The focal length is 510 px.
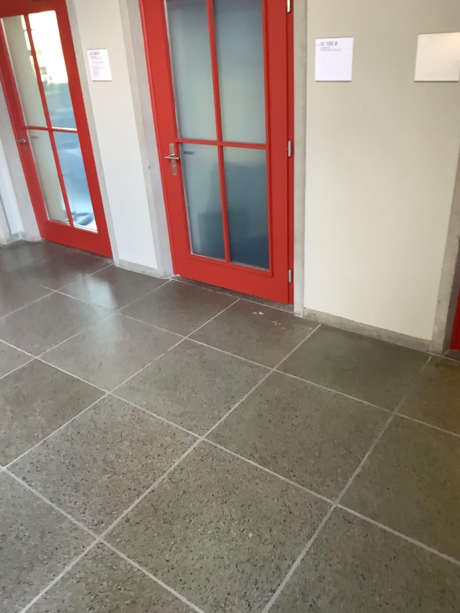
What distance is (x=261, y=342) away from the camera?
130 inches

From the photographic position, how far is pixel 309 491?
224 centimetres

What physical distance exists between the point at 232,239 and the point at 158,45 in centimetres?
139

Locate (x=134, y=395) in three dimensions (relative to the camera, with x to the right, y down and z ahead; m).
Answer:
(-0.55, 0.51, 2.90)

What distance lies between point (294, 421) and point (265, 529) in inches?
26.0

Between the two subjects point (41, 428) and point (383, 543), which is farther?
point (41, 428)

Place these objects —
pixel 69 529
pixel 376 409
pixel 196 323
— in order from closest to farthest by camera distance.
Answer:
pixel 69 529, pixel 376 409, pixel 196 323

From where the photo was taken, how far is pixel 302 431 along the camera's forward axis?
2.57 metres

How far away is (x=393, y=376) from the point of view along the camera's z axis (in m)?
2.91

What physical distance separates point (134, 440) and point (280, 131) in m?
1.99

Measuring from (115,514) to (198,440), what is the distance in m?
0.54

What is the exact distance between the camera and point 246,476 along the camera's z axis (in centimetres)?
233

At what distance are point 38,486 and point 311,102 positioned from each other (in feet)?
7.97

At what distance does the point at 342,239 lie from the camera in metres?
3.13

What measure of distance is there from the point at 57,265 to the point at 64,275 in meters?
0.25

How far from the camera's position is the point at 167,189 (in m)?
3.87

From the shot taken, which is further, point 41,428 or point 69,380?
point 69,380

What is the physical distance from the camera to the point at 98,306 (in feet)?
12.7

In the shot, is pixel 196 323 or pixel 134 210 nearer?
pixel 196 323

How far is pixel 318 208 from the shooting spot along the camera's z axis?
314 cm

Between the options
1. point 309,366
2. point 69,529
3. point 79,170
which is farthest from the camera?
point 79,170

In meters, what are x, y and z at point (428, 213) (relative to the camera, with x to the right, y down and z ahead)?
(1.06, -0.49, 2.74)

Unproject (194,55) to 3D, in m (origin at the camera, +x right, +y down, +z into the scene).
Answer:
(-0.31, -2.12, 4.35)
